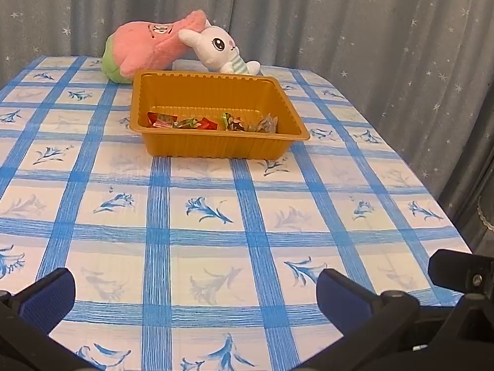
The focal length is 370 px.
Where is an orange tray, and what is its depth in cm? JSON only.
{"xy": [185, 94], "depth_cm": 67.7}
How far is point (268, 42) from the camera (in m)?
0.94
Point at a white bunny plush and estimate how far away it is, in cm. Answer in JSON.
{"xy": [215, 47], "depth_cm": 71.2}
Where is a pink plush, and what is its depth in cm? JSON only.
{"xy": [138, 45], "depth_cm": 71.6}
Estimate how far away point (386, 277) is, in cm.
39.7
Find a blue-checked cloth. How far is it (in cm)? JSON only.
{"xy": [196, 262], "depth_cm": 40.1}
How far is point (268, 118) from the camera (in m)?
0.61
